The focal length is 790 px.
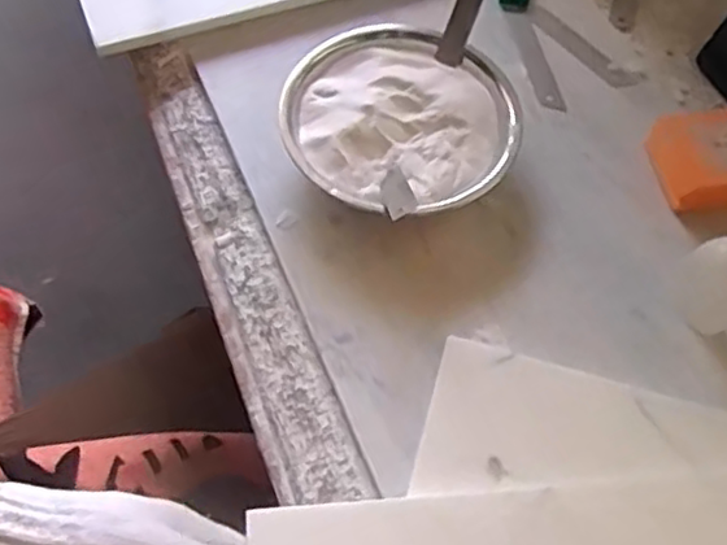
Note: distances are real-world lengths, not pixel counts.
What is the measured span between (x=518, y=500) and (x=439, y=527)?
0.144 ft

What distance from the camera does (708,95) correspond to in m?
0.590

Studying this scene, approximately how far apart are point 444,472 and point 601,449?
87 mm

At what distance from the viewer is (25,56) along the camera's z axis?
1651 mm

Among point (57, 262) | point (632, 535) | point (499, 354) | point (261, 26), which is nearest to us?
point (632, 535)

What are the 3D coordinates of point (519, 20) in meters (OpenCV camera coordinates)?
(0.122, -0.197, 0.614)

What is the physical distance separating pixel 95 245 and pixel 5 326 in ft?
2.733

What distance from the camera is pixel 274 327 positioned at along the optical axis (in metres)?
0.486

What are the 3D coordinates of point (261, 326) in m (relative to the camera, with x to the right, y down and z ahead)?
(-0.063, 0.033, 0.488)

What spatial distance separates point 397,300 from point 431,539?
0.467 feet

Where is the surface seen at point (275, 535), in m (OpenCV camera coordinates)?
(-0.044, 0.132, 0.404)

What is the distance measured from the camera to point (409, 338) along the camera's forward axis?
1.554 ft

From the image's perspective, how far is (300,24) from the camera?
1.937ft

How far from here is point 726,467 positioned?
0.435 metres

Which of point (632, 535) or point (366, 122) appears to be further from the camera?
point (366, 122)

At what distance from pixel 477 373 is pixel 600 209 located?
0.141 metres

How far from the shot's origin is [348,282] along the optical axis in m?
0.489

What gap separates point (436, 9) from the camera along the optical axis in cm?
62.4

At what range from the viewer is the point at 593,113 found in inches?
22.00

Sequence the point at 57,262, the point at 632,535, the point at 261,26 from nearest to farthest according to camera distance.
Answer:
the point at 632,535
the point at 261,26
the point at 57,262

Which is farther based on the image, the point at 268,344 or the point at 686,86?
the point at 686,86

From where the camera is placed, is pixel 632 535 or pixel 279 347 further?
pixel 279 347

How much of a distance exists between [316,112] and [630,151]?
21.3 centimetres
